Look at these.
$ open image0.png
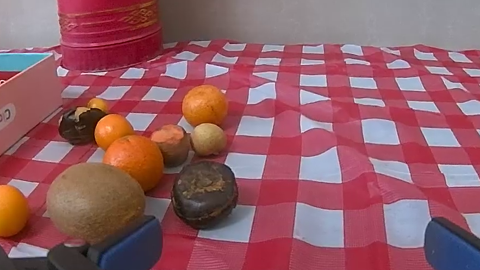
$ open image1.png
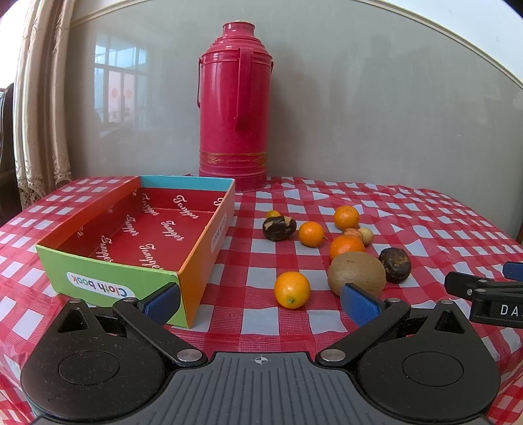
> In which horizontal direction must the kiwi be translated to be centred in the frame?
left
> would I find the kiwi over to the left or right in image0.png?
left
